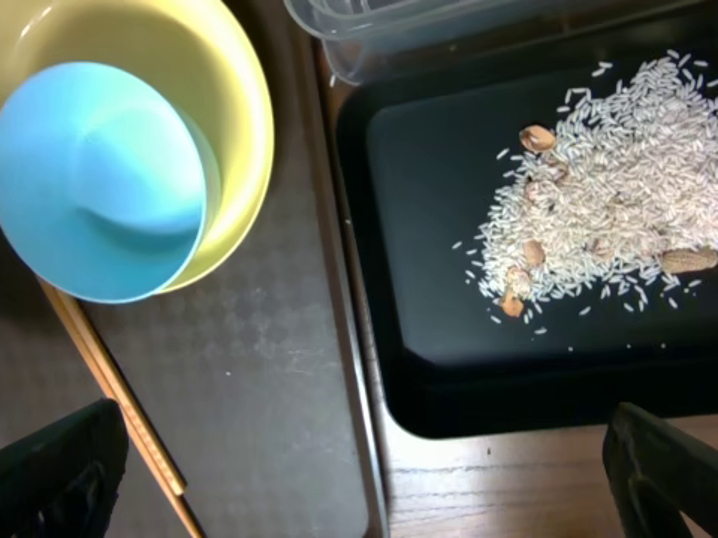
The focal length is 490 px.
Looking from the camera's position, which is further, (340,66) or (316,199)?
(316,199)

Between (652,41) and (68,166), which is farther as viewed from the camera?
(68,166)

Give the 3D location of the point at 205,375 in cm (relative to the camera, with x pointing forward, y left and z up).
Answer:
(31.6, 10.0, -7.0)

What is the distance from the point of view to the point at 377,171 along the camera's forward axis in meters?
0.270

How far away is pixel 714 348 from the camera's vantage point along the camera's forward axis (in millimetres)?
267

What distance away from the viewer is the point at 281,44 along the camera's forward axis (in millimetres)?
262

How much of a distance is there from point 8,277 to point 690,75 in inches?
16.42

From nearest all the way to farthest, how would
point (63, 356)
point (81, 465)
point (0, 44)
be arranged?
point (81, 465), point (0, 44), point (63, 356)

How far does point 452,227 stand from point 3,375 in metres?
0.324

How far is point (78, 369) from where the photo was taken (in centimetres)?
32.8

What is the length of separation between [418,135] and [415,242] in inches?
2.34

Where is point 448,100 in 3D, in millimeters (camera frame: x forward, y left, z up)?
(256, -47, 89)

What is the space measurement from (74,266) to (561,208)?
0.269m

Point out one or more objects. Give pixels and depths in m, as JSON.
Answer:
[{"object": "black tray", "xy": [560, 390], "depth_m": 0.277}]

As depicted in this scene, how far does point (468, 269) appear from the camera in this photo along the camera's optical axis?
0.907 feet

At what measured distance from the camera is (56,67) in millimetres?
232

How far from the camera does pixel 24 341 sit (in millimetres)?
329

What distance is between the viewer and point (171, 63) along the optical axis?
0.884 feet
